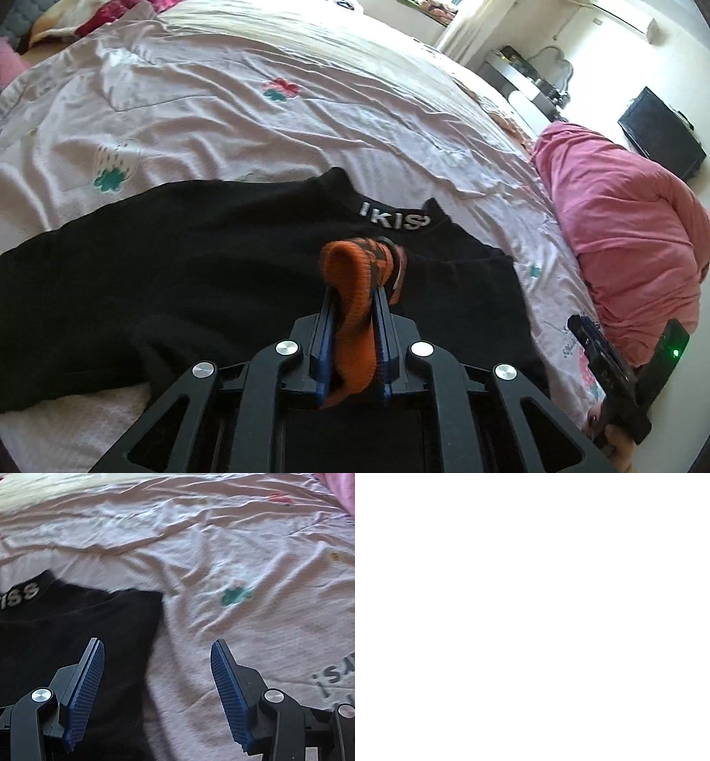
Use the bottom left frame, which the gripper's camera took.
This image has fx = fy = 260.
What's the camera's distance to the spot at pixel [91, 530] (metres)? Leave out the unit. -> 0.400
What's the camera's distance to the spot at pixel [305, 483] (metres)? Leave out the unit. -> 0.476
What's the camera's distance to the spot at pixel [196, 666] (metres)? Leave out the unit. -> 0.202
